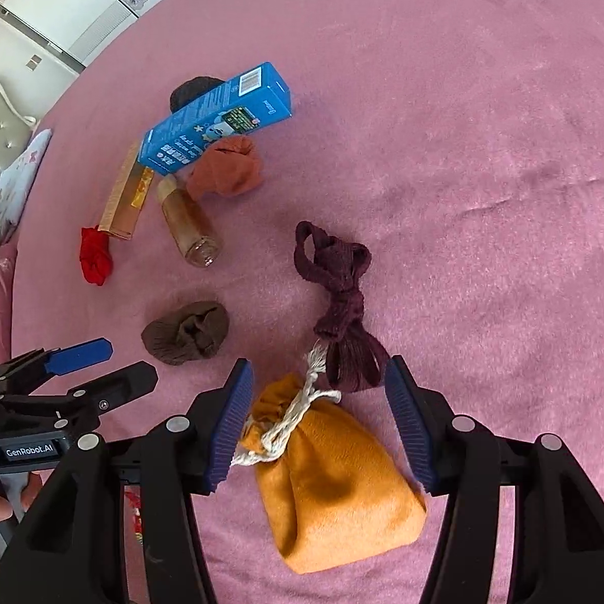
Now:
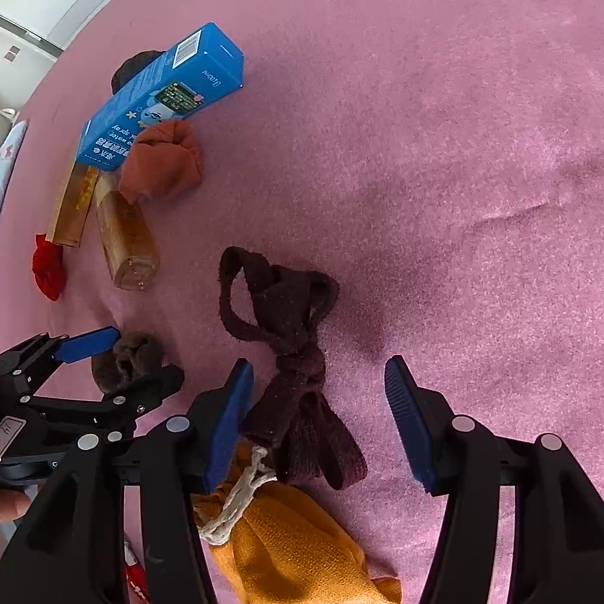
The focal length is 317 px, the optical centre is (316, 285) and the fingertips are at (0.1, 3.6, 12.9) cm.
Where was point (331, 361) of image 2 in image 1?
[367, 305]
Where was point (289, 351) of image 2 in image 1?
[342, 288]
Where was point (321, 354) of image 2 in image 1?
[361, 297]
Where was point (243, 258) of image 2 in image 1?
[311, 228]
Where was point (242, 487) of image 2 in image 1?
[301, 399]
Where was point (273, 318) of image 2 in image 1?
[331, 266]
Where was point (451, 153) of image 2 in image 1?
[446, 169]
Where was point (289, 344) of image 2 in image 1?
[343, 283]
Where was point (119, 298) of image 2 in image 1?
[177, 277]
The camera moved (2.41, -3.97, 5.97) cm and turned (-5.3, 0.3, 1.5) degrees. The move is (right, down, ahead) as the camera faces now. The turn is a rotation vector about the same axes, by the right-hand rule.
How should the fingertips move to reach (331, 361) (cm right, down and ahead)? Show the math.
Same point in image 1: (367, 305)
Lens distortion: small
Corrected for the turn = (367, 305) rotated by (5.3, -0.3, -1.5) degrees = (365, 274)
Shift in y = 274 - 361 = -87 px
Pixels from centre = 274 - 285 = -11 px
Depth = (focal length × move down - pixels from centre × move ahead) / shift = (317 × (-3.97) - (-11) × 5.97) / (-87) = (-1258.49 - (-65.67)) / (-87) = -1192.82 / (-87) = 13.7 cm
Right of the camera = (x - centre x) × depth / focal length = (331 - 316) × 13.7 / 317 = 0.6 cm
Down from the camera = (y - centre y) × depth / focal length = (361 - 285) × 13.7 / 317 = 3.3 cm
From the fingertips = (right, down, depth) - fingertips = (0.6, 3.3, 13.7) - (0.1, 3.6, 12.9) = (0.5, -0.3, 0.8) cm
Between the fingers? maybe
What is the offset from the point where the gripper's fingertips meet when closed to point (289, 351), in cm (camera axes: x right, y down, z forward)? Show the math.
Same point in image 1: (342, 288)
Lens distortion: small
Corrected for the turn = (342, 288) rotated by (5.3, -0.3, -1.5) degrees = (340, 258)
Shift in y = 258 - 351 = -93 px
Pixels from centre = 258 - 285 = -27 px
Depth = (focal length × move down - pixels from centre × move ahead) / shift = (317 × (-3.97) - (-27) × 5.97) / (-93) = (-1258.49 - (-161.19)) / (-93) = -1097.3 / (-93) = 11.8 cm
Right of the camera = (x - centre x) × depth / focal length = (289 - 316) × 11.8 / 317 = -1.0 cm
Down from the camera = (y - centre y) × depth / focal length = (351 - 285) × 11.8 / 317 = 2.5 cm
From the fingertips = (right, down, depth) - fingertips = (-1.0, 2.5, 11.8) - (0.1, 3.6, 12.9) = (-1.1, -1.1, -1.1) cm
Between the fingers? maybe
